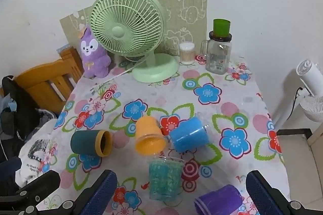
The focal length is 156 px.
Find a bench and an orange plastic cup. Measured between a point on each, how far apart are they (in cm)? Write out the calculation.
Bench: pixel (233, 96), depth ≈ 44.9 cm
Orange plastic cup: pixel (148, 136), depth ≈ 30.3 cm
Difference across the image ≈ 24.8 cm
Depth difference = 44.9 − 30.3 = 14.6 cm
Straight-line distance = √(difference across the image² + depth difference²) = √(24.8² + 14.6²) = 28.8 cm
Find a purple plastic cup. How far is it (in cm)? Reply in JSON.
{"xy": [217, 204], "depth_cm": 23.0}
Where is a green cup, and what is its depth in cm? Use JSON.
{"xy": [221, 28], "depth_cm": 37.8}
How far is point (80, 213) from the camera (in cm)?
5.9
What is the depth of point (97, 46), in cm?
46.1
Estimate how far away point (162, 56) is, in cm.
55.6
